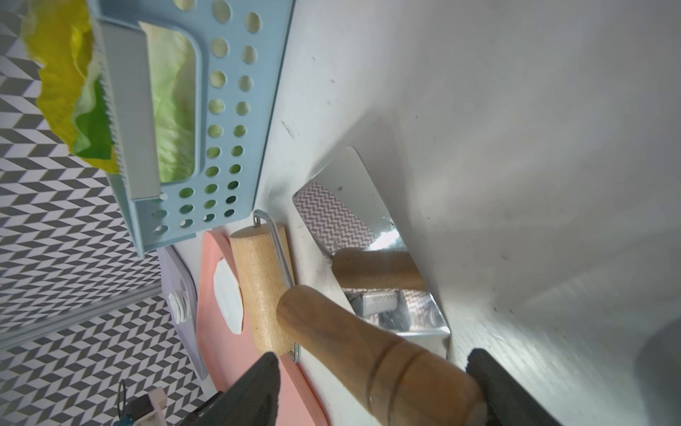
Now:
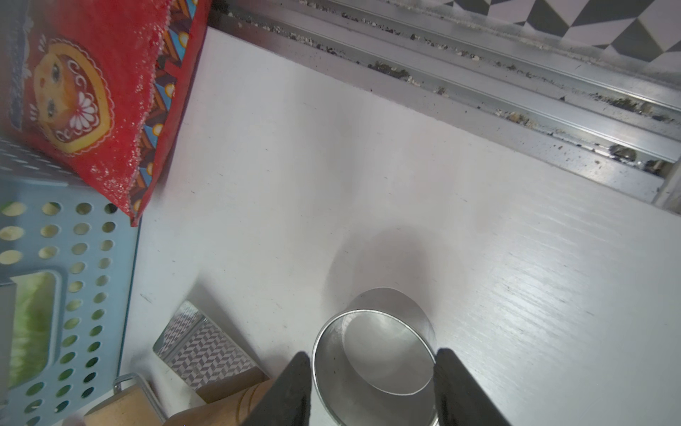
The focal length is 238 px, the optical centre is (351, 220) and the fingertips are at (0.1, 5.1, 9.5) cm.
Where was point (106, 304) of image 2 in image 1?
[247, 121]
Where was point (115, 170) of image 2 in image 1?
out of view
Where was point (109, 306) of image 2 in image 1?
[251, 125]
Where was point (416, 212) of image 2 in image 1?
out of view
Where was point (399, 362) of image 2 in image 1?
out of view
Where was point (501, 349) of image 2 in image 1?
out of view
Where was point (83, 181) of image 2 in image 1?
out of view
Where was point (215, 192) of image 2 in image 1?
out of view
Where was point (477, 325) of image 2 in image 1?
out of view
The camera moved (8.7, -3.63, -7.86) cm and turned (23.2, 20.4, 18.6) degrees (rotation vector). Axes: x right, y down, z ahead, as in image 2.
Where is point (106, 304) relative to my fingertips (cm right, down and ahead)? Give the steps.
Match in image 1: (247, 121)
Lens distortion: small, but non-square pixels can throw off triangulation
Estimated depth ~ 20.5 cm
Right of the camera ~ -21.3 cm
Down from the camera ~ 6.8 cm
Offset = (right, down, depth) - fingertips = (-21.3, 6.8, 20.5) - (0.1, 5.1, 9.5) = (-21.4, 1.7, 11.0) cm
Between the fingers? no
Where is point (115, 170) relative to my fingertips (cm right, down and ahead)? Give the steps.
Match in image 1: out of view, so can't triangulate
Estimated depth ~ 16.9 cm
Right of the camera ~ -16.9 cm
Down from the camera ~ -3.3 cm
Offset = (right, down, depth) - fingertips = (-16.9, -3.3, 16.9) - (0.1, 5.1, 9.5) = (-17.0, -8.4, 7.4) cm
Between the fingers? no
